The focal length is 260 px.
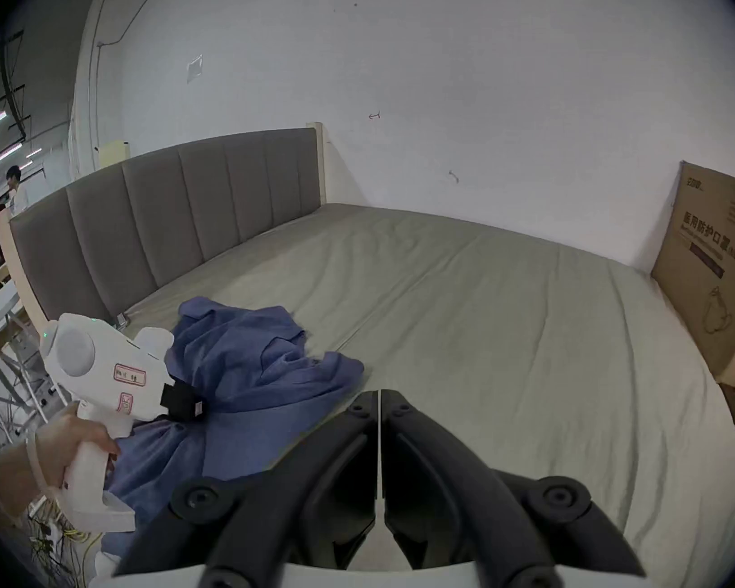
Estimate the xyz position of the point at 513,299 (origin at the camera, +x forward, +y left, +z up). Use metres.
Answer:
(0.479, -0.304, -0.013)

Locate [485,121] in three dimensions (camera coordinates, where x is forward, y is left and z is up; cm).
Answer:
(69.6, -40.6, 60.1)

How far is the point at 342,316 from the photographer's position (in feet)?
1.49

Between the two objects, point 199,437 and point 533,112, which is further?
point 533,112

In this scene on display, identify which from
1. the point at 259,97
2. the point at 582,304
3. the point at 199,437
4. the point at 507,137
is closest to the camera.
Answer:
the point at 199,437

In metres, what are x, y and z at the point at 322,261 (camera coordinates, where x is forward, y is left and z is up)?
(0.632, 0.113, 0.080)

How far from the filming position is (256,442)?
0.26 meters

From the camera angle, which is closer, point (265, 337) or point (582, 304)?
point (265, 337)

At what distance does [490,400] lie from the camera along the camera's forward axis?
298 mm

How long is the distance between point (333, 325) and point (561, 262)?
695 mm

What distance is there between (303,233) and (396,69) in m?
0.72

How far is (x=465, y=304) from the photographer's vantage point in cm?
47.4

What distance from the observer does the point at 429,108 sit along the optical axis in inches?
29.69

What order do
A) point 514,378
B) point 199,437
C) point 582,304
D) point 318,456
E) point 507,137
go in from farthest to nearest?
point 507,137 → point 582,304 → point 514,378 → point 199,437 → point 318,456

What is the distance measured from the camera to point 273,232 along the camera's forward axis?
0.82 meters

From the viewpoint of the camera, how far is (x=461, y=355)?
0.37m

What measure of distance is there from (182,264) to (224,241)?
16.2 centimetres

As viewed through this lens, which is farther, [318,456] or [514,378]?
[514,378]

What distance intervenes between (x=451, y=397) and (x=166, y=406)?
14.02 inches

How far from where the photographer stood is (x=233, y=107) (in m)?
1.09

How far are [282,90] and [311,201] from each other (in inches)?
24.14

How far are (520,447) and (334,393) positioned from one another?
9.54 inches

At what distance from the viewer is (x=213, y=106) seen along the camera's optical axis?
1.14m
